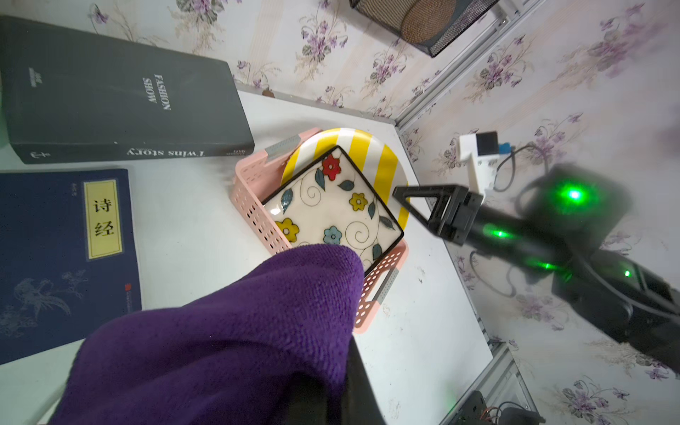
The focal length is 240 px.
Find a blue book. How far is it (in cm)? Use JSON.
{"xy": [69, 275], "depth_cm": 25.8}
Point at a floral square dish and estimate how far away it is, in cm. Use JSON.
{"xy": [327, 207], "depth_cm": 43.6}
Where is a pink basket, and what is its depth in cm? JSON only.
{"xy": [260, 169], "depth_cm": 39.8}
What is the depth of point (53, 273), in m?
0.252
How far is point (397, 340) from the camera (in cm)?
48.1
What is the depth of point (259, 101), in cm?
52.7
